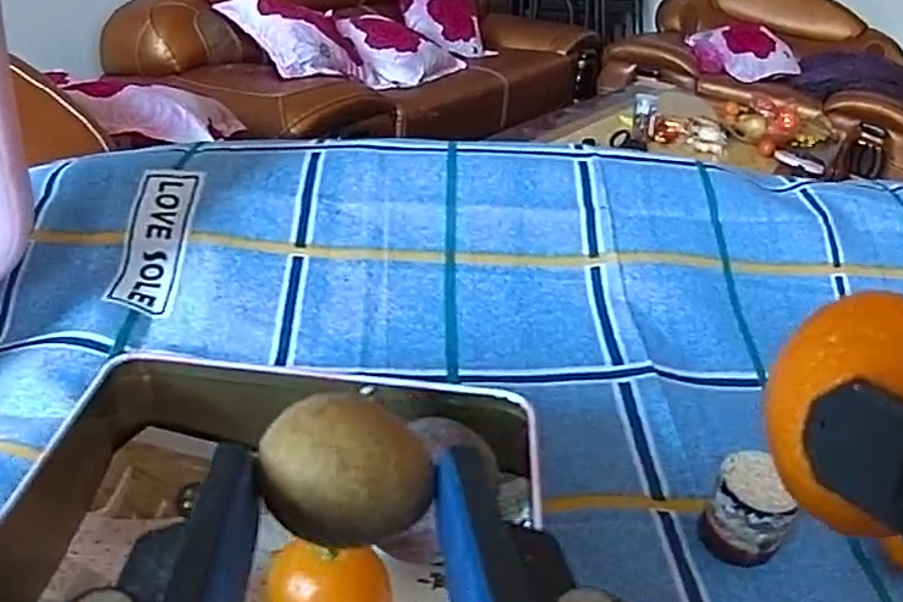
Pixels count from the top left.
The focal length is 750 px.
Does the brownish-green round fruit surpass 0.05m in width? No.
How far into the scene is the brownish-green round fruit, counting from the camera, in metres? 0.113m.
